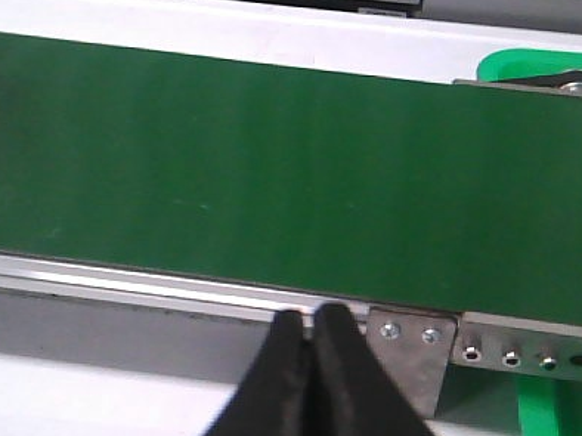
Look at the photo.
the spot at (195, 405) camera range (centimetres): 32.1
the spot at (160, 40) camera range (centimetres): 51.7
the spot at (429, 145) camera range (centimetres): 34.0
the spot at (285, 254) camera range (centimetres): 29.0
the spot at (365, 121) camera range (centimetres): 35.1
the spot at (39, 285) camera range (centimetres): 29.4
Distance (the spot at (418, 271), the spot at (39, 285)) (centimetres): 15.0
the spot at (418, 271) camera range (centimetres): 28.5
